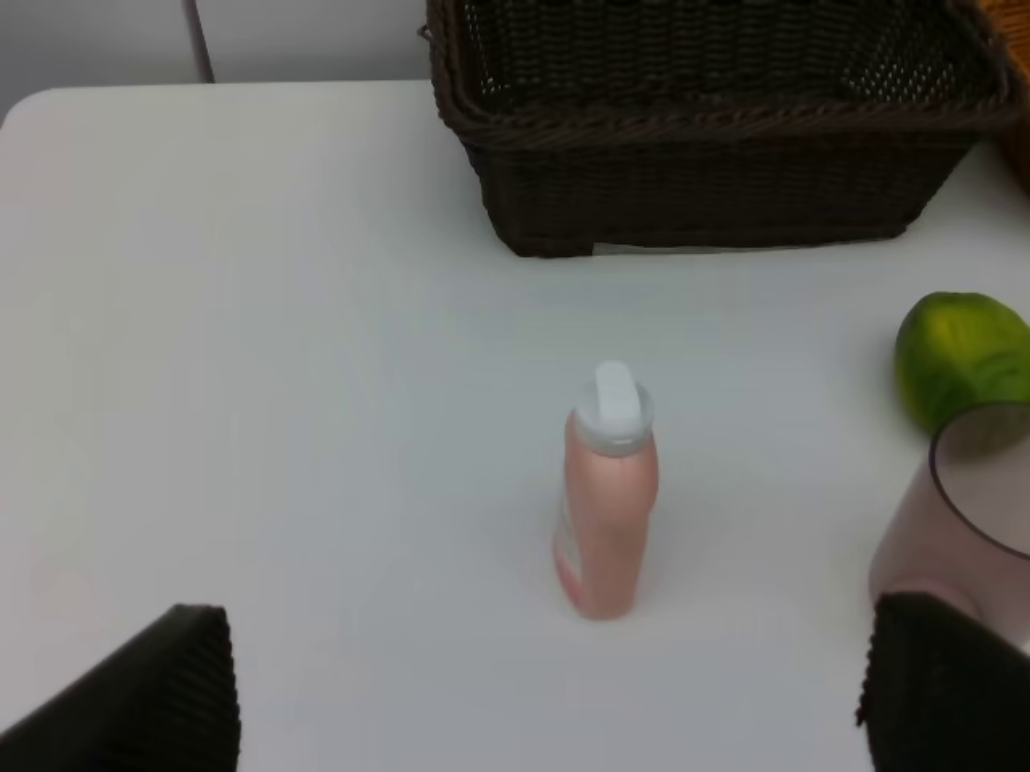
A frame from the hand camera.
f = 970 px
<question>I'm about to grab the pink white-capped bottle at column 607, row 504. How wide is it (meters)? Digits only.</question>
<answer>0.034</answer>
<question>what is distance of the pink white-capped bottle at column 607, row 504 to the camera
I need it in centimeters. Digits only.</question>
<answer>34.3</answer>
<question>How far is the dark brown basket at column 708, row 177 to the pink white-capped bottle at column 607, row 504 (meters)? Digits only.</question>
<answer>0.214</answer>
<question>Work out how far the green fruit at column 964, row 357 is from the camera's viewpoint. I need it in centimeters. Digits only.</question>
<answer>43.4</answer>
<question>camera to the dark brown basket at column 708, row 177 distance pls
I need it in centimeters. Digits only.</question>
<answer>48.6</answer>
